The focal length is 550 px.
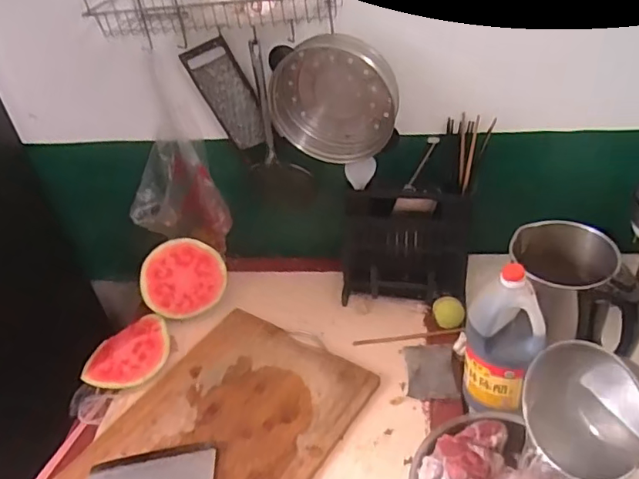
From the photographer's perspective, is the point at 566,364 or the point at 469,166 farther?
the point at 469,166

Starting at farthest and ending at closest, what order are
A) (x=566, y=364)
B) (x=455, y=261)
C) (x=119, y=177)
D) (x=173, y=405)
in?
(x=119, y=177) > (x=455, y=261) > (x=173, y=405) > (x=566, y=364)

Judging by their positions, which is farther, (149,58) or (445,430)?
(149,58)

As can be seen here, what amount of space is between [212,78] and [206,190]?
255mm

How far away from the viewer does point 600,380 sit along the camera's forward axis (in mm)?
716

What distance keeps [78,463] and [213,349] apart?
0.301 m

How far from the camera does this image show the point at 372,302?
115.9 cm

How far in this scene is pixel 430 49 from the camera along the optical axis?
973mm

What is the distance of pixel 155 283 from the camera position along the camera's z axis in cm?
114.0

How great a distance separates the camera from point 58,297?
1459 millimetres

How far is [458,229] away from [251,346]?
473 millimetres

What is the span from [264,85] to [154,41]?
8.35 inches

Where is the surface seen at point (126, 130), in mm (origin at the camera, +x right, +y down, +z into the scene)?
(-403, -228, 1155)

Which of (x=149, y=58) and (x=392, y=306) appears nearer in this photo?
(x=149, y=58)

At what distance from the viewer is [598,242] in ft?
2.794

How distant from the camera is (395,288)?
116.6 centimetres

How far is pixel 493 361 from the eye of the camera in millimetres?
823

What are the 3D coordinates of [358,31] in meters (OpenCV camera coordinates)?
(0.069, -0.363, 0.954)

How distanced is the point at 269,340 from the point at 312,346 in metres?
0.090

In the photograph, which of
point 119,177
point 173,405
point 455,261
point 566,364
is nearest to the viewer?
point 566,364

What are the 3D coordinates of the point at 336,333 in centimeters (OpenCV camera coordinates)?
(3.5, 19.3, 111.6)

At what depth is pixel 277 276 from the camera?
1.256 metres

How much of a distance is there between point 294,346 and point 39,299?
2.633 ft
